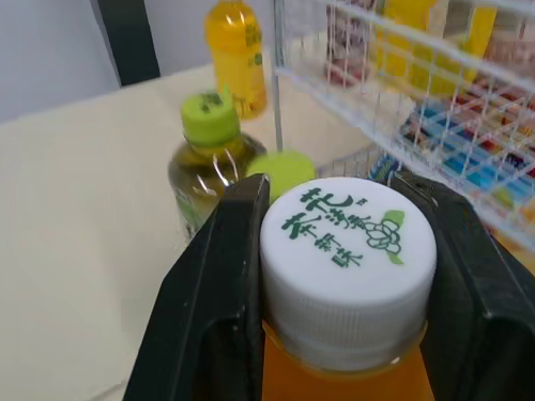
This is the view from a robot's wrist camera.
**Would light from a torch held at the green cap at (208, 112) have to travel right or left across the picture to reach the white cap at (350, 253)?**
right

**If the image were rotated 90 degrees clockwise, would the white cap at (350, 253) be below or above the green cap at (208, 112)?**
below

